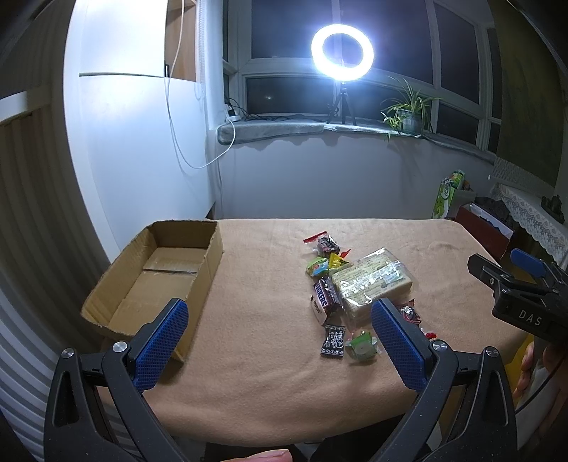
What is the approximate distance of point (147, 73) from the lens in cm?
32.8

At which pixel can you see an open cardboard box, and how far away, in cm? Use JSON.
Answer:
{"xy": [159, 273], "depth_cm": 36.4}

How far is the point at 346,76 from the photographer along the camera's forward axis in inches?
27.61

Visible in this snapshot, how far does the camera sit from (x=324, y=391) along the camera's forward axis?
20.1 cm

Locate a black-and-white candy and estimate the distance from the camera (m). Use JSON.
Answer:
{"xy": [333, 341], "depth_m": 0.253}

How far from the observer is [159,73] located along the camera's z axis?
1.221 feet

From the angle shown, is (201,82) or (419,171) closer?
(201,82)

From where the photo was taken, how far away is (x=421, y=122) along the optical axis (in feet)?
2.37

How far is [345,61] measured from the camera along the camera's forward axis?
2.203ft

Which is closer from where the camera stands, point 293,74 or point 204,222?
point 204,222

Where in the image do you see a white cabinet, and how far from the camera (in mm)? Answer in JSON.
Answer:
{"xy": [135, 149], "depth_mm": 356}

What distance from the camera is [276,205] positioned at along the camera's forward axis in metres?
0.95

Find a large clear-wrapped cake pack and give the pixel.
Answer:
(373, 280)

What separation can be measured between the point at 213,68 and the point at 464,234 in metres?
1.13

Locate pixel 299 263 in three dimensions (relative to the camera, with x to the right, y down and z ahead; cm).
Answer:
(3.7, 4.8, 39.6)

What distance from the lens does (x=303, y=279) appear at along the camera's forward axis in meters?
0.36

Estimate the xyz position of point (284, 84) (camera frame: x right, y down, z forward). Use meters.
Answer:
(0.035, -1.089, 1.294)

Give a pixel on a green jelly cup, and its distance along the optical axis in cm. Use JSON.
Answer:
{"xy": [361, 347], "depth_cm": 22.8}

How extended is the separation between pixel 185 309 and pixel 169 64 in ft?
3.06

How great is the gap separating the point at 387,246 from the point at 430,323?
0.21 metres

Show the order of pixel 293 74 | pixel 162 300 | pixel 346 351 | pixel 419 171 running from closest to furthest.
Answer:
pixel 346 351
pixel 162 300
pixel 419 171
pixel 293 74

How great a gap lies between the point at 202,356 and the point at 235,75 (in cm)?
159.8
